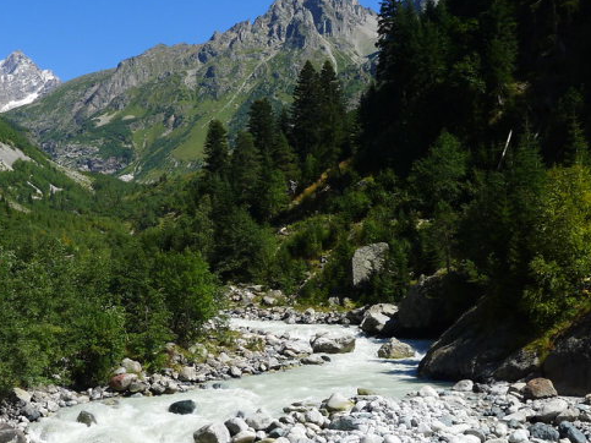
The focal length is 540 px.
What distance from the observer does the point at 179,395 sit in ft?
90.4

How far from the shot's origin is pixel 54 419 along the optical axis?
22632 millimetres

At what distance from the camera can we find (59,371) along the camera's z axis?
2776 cm

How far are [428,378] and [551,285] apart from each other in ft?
25.9

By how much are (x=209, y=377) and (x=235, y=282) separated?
4212 cm

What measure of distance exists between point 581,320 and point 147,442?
59.4 feet

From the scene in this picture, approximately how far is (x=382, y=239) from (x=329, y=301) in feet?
33.1

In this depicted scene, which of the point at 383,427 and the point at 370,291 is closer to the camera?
the point at 383,427

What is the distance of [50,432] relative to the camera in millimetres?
20909

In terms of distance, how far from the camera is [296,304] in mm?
61428

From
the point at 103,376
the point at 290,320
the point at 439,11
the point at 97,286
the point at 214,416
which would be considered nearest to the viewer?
the point at 214,416

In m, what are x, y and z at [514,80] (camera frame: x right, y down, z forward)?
(26.18, -17.07, 68.57)

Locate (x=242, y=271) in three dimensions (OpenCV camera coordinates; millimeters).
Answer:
(-7357, 6845, 74375)

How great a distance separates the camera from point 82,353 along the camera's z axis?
29.4 m

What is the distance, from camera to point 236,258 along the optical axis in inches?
2912

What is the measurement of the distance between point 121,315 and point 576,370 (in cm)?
2310

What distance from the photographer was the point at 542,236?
25167 millimetres

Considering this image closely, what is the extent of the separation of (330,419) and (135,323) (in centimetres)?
1690

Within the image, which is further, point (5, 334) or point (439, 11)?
point (439, 11)

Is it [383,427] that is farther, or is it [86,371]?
[86,371]

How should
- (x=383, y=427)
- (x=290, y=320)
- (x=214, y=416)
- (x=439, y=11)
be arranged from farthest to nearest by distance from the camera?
(x=439, y=11) → (x=290, y=320) → (x=214, y=416) → (x=383, y=427)

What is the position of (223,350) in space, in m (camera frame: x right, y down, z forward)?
(-5.10, 9.05, 37.67)

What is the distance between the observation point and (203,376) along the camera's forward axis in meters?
31.6
